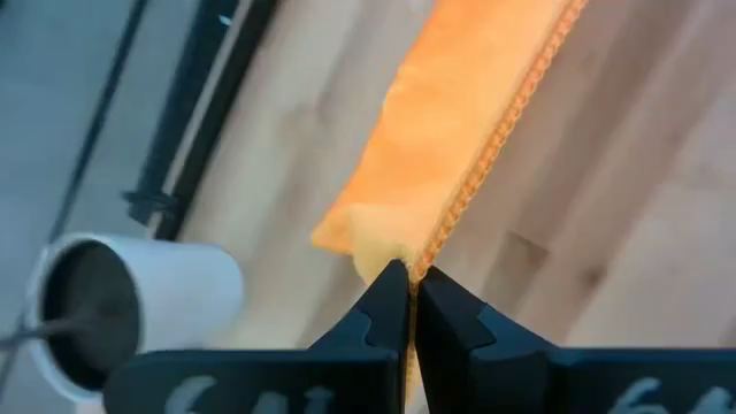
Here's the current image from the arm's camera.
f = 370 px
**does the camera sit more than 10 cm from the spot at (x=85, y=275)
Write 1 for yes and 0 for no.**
1

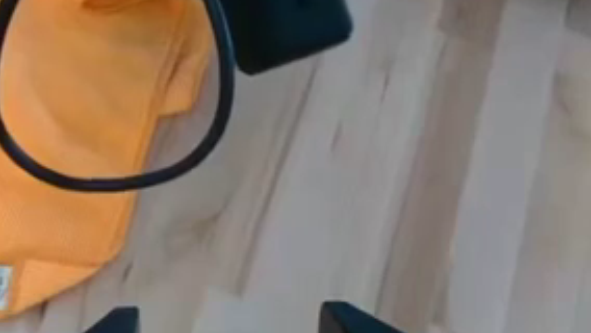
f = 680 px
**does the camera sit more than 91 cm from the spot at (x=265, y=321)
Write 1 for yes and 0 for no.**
0

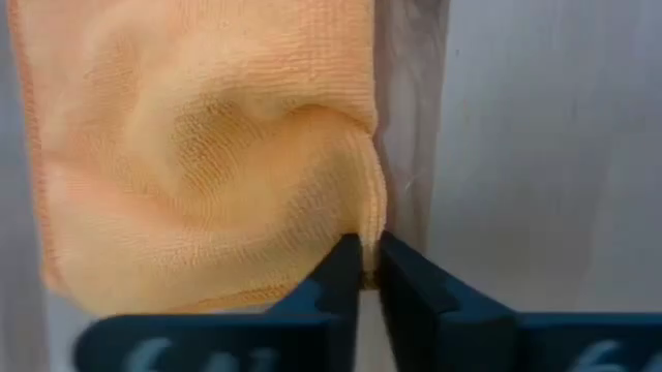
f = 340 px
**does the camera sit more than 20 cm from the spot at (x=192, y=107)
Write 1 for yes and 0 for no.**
0

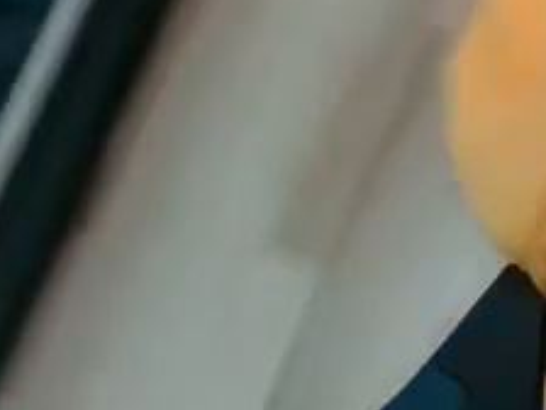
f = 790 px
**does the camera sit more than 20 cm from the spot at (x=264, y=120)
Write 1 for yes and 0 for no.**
1

